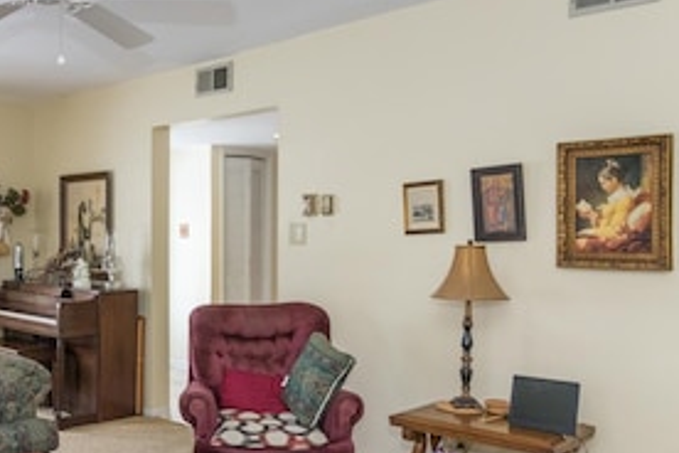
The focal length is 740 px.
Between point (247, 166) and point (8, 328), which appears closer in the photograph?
point (8, 328)

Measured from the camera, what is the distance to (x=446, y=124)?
13.1 feet

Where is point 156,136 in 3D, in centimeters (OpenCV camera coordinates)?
(-138, -67, 541)

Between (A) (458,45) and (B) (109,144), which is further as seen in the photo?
(B) (109,144)

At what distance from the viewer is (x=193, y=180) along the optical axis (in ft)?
24.3

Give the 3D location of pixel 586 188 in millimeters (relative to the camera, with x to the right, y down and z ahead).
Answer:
(1049, -162, 3579)

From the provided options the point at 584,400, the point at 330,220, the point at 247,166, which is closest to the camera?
the point at 584,400

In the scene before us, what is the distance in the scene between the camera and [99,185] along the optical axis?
573cm

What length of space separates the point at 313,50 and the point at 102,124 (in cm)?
216

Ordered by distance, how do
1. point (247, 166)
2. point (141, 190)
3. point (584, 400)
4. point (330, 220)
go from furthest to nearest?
point (247, 166) > point (141, 190) > point (330, 220) > point (584, 400)

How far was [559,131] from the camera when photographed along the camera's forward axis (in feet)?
12.1

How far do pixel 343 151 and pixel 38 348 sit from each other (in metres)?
2.95

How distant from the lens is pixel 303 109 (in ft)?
14.9

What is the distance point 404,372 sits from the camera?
4.11 meters

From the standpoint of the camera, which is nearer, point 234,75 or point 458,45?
point 458,45

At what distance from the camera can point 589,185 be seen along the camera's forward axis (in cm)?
357

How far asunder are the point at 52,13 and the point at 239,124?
6.51ft

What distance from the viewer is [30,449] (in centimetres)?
323

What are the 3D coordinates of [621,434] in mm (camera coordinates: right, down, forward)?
(1184, 913, 3520)

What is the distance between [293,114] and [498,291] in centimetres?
172

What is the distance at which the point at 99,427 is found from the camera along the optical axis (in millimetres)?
5090

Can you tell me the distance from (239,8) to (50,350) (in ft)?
10.3

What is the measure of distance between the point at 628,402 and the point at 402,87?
1.87 metres
